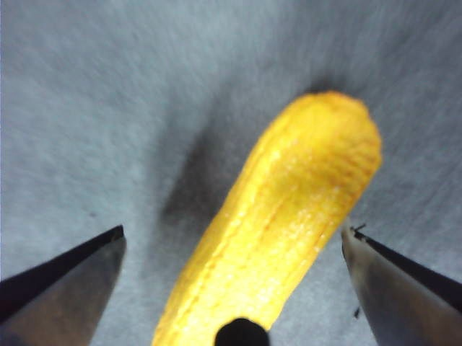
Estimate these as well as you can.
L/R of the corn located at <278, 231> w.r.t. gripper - Right.
